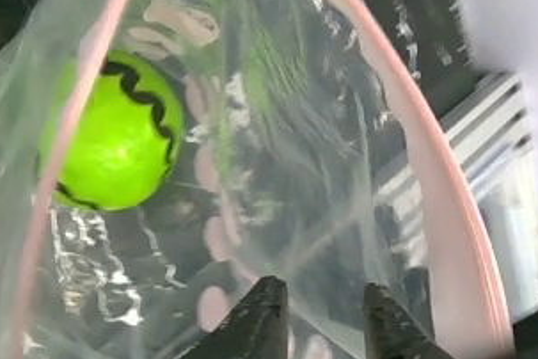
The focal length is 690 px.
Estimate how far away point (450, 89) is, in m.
0.629
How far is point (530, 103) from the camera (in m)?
0.710
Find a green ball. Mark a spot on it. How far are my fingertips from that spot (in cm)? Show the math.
Where the fingertips would meet: at (329, 288), depth ≈ 14.9 cm
Green ball: at (125, 151), depth ≈ 32.6 cm
Forward = object depth - fingertip depth = 32.6 - 14.9 = 17.7 cm
Right of the fingertips ≈ -9.8 cm
Down from the fingertips ≈ -4.1 cm
Total distance = √(forward² + right² + down²) = √(17.7² + (-9.8)² + (-4.1)²) = 20.6 cm
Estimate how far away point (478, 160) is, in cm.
67.5
